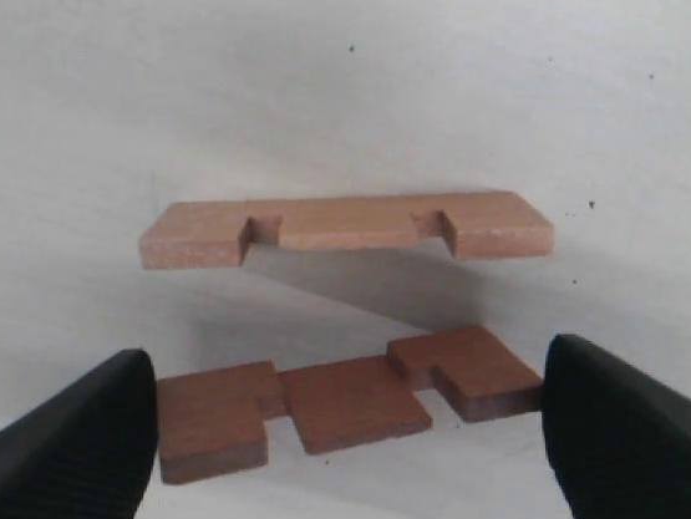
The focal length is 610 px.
Which of point (407, 468) and point (518, 173) is the camera farther from?
Answer:
Point (407, 468)
Depth comparison between point (645, 467) and point (183, 344): which is farther?
Answer:
Point (183, 344)
What distance is there between point (108, 97) and point (645, 467)?
Answer:
~114 mm
What is the direct line distance between point (183, 344) and point (364, 254)?
Answer:
~48 mm
More than 67 mm between the camera and point (108, 97)?
Answer:
Yes
How far is it from point (518, 173) over to point (539, 21)?
Answer:
~30 mm
Tell me how far into the scene point (539, 21) sits, measured from the camera.
Answer:
~121 mm
